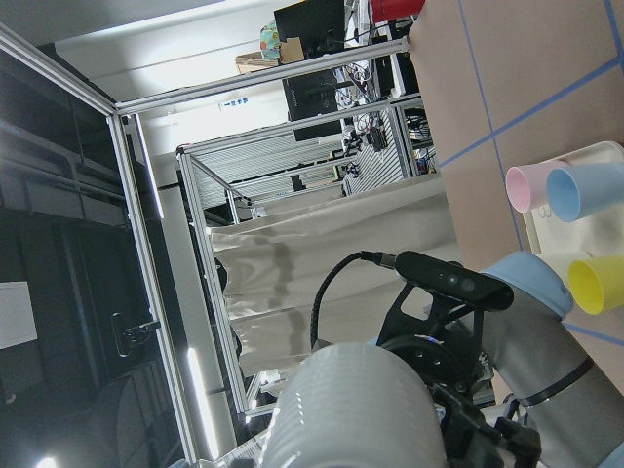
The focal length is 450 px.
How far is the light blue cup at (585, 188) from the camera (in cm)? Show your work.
Real size: about 6.8 cm
Edge pixels: (583, 165), (589, 215)
Size in the image = sqrt((589 - 583)^2 + (215 - 165)^2) = 50 px
Distance from the camera = focal length * real size / size in the image = 450 * 6.8 / 50 = 61.2 cm
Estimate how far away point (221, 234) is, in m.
1.934
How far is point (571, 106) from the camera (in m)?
0.682
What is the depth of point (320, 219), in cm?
193.5
